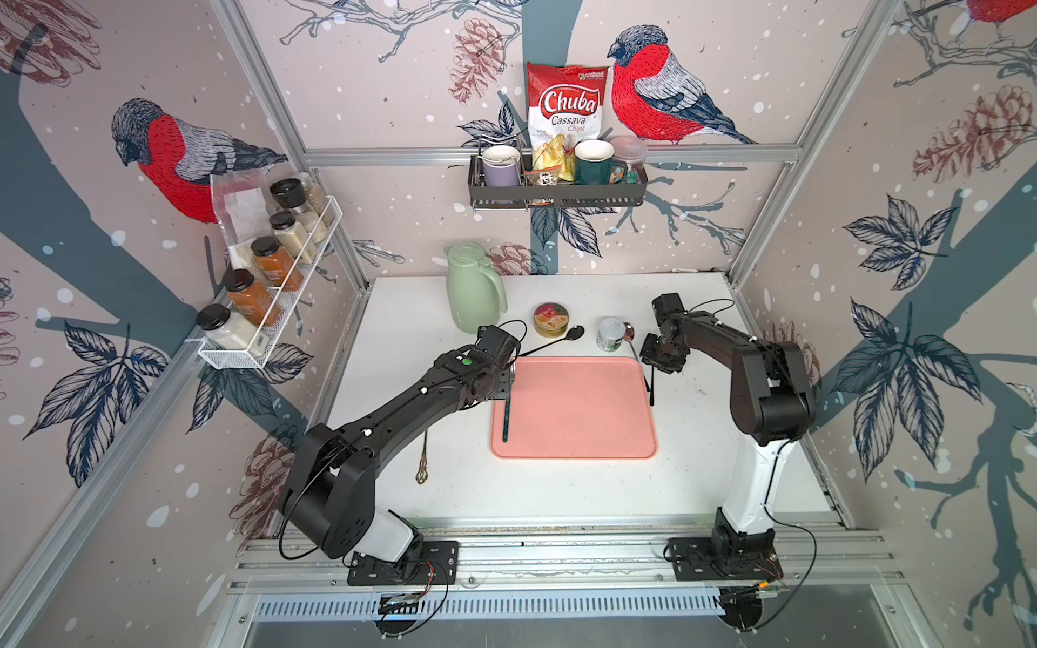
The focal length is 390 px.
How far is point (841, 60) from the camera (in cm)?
80.9
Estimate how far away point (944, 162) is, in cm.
64.2
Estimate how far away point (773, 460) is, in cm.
57.8
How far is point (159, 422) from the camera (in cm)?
55.7
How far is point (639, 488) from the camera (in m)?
0.84
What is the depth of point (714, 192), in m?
1.08
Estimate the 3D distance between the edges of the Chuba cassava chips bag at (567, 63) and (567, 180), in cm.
22.5
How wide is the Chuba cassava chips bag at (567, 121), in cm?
18.4
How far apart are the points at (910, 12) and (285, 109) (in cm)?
122.9
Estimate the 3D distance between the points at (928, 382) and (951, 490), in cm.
17.5
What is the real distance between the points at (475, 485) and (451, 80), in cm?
87.4
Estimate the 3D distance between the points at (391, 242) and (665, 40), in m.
0.86
